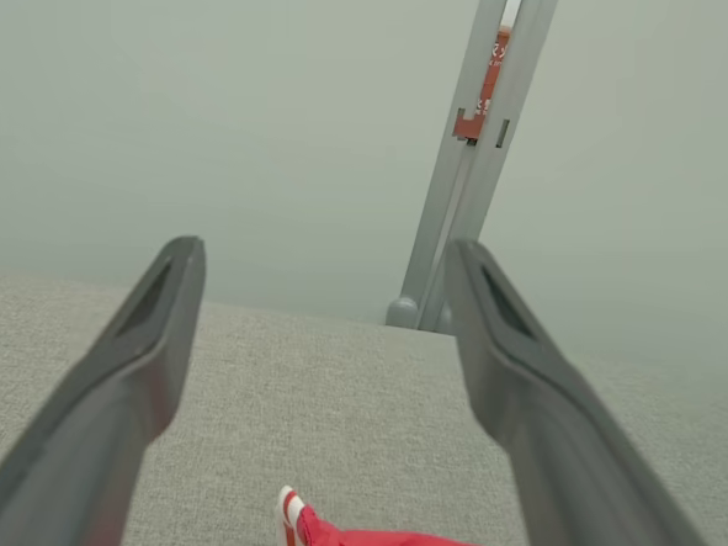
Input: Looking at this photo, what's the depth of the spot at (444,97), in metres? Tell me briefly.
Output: Along the camera's viewing axis, the spot at (444,97) is 0.709 metres out.
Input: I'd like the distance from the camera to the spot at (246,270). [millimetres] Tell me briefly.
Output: Seen from the camera, the spot at (246,270) lies at a depth of 789 millimetres.
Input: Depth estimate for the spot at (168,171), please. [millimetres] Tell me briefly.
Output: The spot at (168,171) lies at roughly 714 millimetres from the camera.
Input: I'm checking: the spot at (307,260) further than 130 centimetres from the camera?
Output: No
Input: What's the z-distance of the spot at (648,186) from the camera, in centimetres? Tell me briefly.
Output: Measured from the camera, the spot at (648,186) is 78.0 centimetres away.
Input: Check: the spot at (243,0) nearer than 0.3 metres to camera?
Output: No
